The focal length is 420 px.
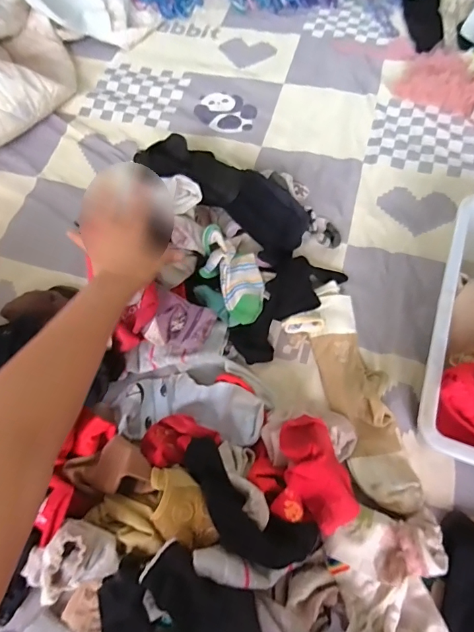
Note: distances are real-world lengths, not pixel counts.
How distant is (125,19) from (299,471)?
98.9cm

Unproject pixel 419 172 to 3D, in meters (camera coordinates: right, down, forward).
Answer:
(0.319, -0.249, 0.726)

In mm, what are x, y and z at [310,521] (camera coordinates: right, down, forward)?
(76, 214, 433)

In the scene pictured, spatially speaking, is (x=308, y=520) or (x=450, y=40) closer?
(x=308, y=520)

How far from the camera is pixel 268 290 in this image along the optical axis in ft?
1.940

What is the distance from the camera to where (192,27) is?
94.8 cm

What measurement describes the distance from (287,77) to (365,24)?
0.250 meters

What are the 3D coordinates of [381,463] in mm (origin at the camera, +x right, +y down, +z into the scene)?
(172, 175, 495)

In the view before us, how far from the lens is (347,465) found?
50.1 cm

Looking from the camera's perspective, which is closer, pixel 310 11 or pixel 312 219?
pixel 312 219

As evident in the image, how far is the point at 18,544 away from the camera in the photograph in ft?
0.910

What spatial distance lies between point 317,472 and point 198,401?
0.596 feet

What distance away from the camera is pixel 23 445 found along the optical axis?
298mm

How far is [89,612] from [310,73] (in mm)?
961

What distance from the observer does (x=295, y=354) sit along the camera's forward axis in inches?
23.49

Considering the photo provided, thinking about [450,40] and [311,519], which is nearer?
[311,519]

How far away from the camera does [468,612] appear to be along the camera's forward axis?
16.68 inches

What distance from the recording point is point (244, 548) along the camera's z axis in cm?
42.5

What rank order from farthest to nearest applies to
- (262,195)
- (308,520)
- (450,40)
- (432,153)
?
(450,40)
(432,153)
(262,195)
(308,520)

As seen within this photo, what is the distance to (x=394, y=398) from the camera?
552 millimetres

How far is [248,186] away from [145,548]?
1.636ft

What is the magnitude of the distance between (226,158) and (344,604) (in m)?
0.670

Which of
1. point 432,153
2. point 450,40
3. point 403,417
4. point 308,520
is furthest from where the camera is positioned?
point 450,40
